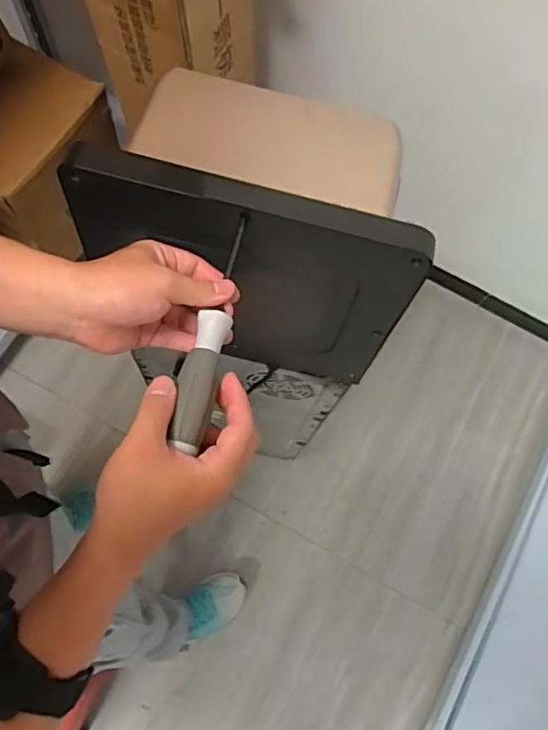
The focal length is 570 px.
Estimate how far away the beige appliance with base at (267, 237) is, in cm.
62.5
